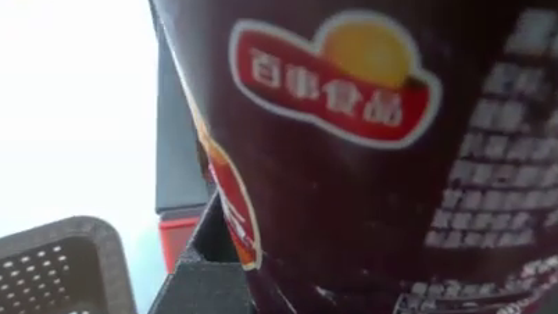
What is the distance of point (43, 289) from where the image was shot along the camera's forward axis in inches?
14.55

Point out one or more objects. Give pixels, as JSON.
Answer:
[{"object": "can", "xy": [458, 104]}]

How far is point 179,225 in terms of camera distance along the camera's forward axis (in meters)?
0.303

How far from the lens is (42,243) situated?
34.7 centimetres

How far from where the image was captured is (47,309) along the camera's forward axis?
0.380m

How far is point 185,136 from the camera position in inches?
13.48
